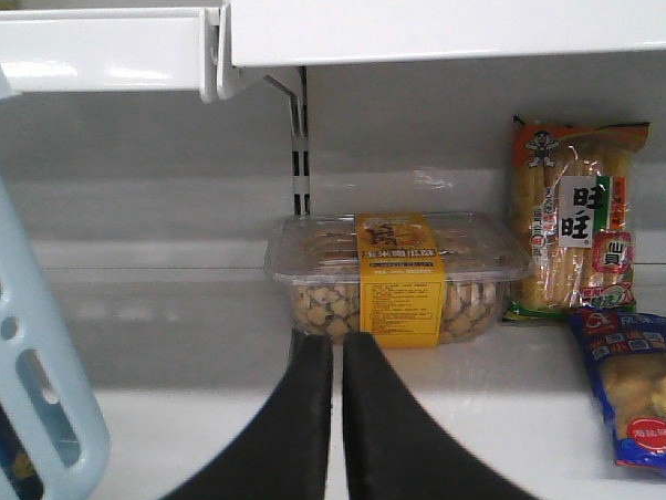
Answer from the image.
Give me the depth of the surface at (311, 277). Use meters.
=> ~0.467 meters.
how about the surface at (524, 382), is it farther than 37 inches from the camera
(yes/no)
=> No.
